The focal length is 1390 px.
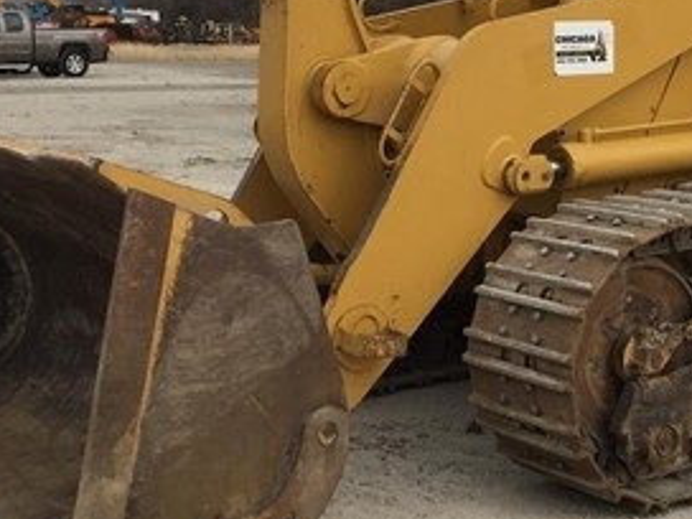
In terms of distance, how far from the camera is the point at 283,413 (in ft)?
12.2

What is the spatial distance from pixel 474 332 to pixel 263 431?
3.19 feet

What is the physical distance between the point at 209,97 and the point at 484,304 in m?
21.4

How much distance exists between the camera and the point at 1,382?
5088 millimetres

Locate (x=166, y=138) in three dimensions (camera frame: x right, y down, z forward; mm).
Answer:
(-2210, -1503, 17321)

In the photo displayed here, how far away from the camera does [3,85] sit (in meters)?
28.0

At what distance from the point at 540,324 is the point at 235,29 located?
1935 inches

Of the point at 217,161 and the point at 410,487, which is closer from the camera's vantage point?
the point at 410,487

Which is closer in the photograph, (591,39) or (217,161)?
(591,39)

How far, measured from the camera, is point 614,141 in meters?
5.00

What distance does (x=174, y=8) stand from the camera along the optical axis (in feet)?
183

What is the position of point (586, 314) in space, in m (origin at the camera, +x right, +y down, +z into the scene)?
(0.73, 0.17, 4.19)

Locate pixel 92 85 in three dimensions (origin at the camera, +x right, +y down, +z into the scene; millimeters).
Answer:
(-5060, -3509, 28111)

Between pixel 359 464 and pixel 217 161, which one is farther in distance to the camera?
pixel 217 161

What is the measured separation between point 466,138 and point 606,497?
1.23m

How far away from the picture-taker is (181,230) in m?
3.51

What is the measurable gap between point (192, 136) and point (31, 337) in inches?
503

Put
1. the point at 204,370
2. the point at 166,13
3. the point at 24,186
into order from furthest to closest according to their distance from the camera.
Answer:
the point at 166,13 → the point at 24,186 → the point at 204,370

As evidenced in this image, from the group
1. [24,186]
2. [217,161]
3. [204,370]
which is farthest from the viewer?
[217,161]

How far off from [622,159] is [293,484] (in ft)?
6.18

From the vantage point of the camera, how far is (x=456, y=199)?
14.8 feet

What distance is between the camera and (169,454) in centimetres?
355

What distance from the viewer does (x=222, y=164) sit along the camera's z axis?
1425 centimetres
